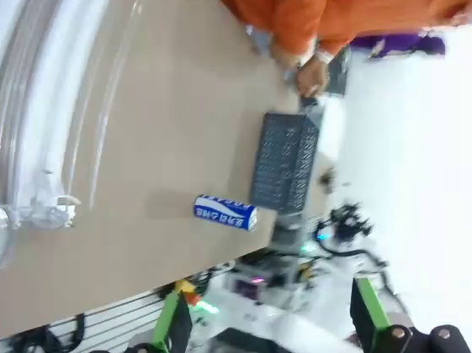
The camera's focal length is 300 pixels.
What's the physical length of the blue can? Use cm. 13.9 centimeters
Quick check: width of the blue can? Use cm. 4.9 centimeters
